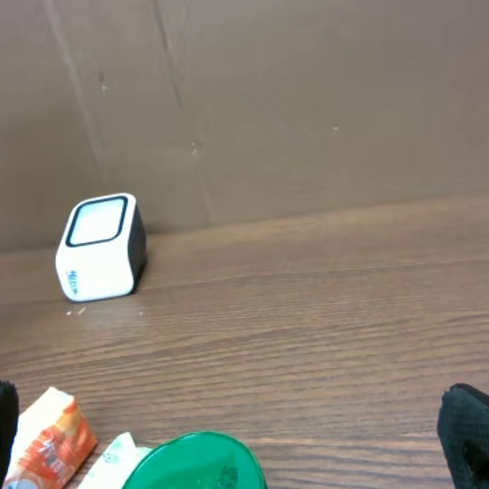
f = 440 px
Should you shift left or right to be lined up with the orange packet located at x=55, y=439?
Left.

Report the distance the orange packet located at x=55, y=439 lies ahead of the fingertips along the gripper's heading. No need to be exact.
Approximately 14cm.

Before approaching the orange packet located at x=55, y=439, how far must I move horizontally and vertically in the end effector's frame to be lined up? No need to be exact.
12cm to the left, then 17cm down.

